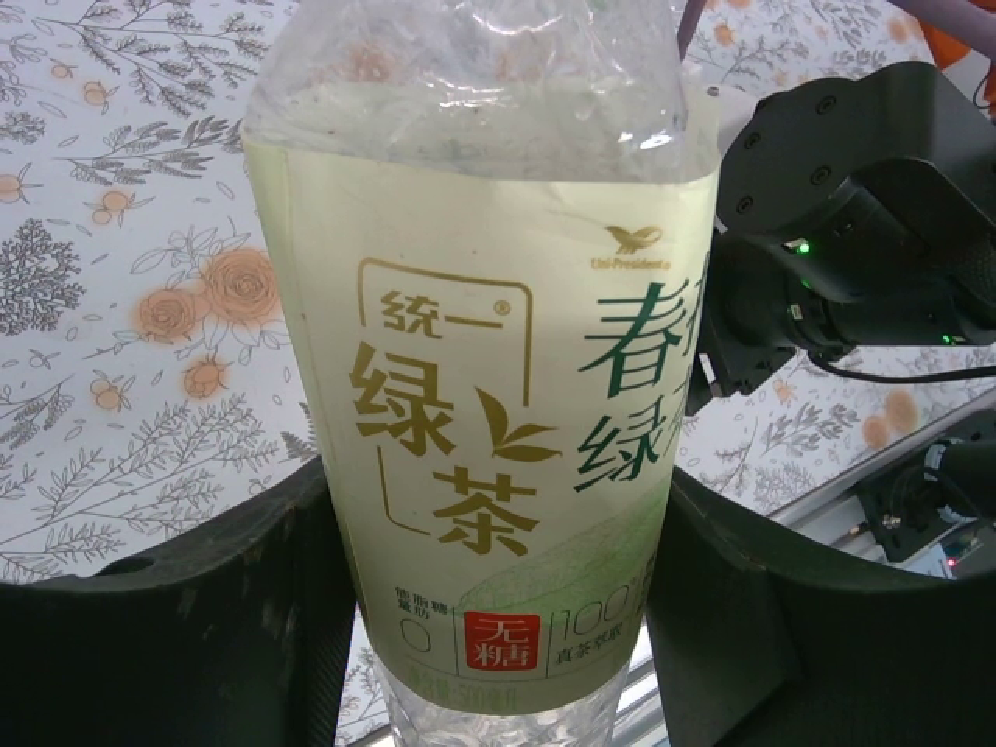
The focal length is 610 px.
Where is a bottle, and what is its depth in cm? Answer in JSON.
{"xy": [483, 175], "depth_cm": 6.2}
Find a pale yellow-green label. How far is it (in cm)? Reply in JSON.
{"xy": [492, 330], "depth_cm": 6.9}
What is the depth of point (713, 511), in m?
0.095
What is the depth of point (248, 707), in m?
0.078
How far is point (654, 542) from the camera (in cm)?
10.0
